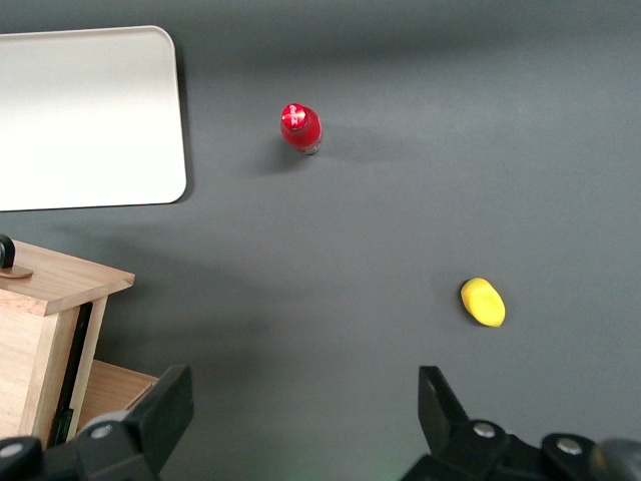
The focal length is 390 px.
camera to pixel <481, 342> distance pls
A: 65.7cm
B: 93.1cm
C: 46.4cm
A
How far does pixel <281, 422> lie from the point of view of this shot?
A: 68.1cm
B: 146.5cm
A
What depth does the camera see pixel <380, 69> at?
A: 60.7cm
B: 27.8cm
A
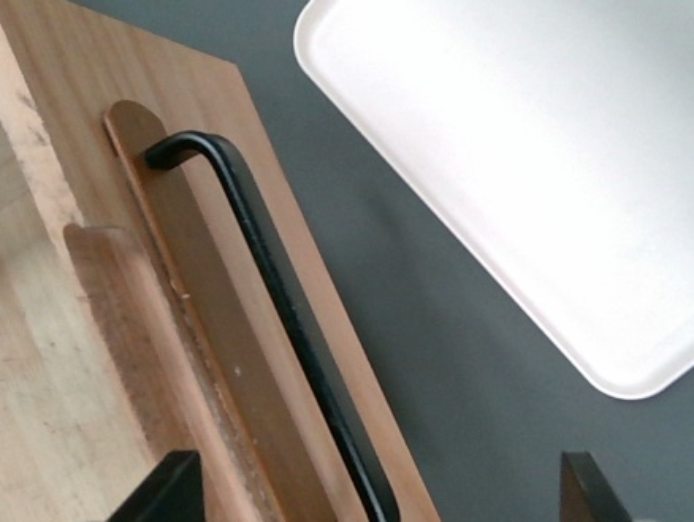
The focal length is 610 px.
camera to pixel <366, 276> distance pls
A: 49.6cm
B: 103.7cm
C: 149.9cm
D: 71.7cm
A
How far does pixel <316, 281> lie from the point of view of this shot?
A: 116.9cm
B: 30.6cm
C: 59.9cm
B
What depth does the camera see pixel <146, 408> at?
A: 19.7cm
B: 42.2cm
A
